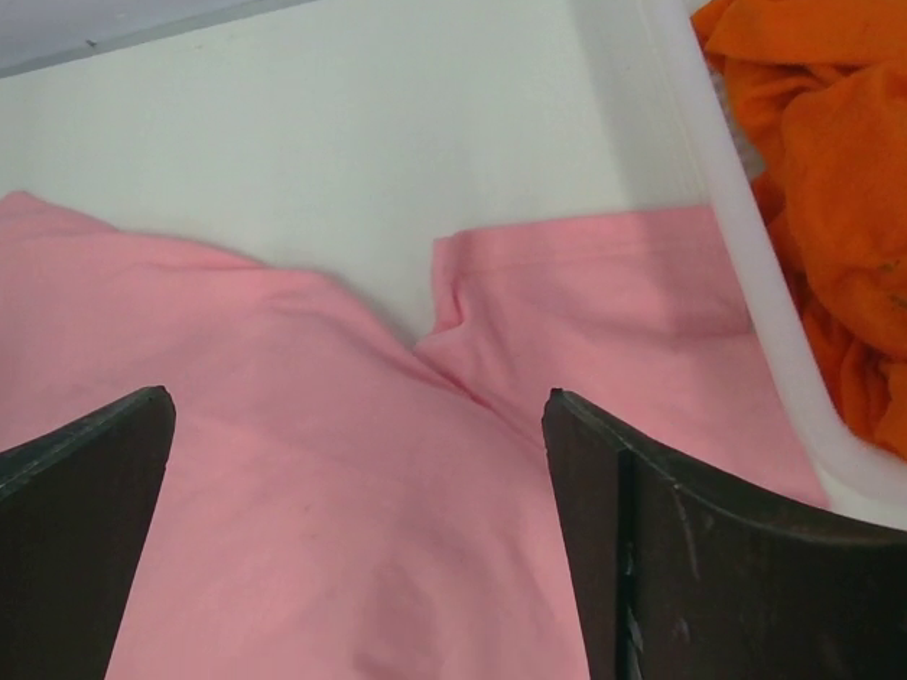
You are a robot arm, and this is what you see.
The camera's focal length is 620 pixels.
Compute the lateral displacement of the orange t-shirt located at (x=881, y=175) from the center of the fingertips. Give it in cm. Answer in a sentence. Measured left/right from the fingertips, the orange t-shirt located at (x=881, y=175) sits 20.6 cm to the right.
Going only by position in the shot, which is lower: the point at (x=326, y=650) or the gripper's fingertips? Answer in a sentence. The point at (x=326, y=650) is lower in the shot.
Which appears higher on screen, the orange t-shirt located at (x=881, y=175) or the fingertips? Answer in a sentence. The orange t-shirt located at (x=881, y=175) is higher in the picture.
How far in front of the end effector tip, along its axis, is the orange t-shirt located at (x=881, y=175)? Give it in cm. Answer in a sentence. For the fingertips to be even with the orange t-shirt located at (x=881, y=175), the arm must advance 12.2 cm.
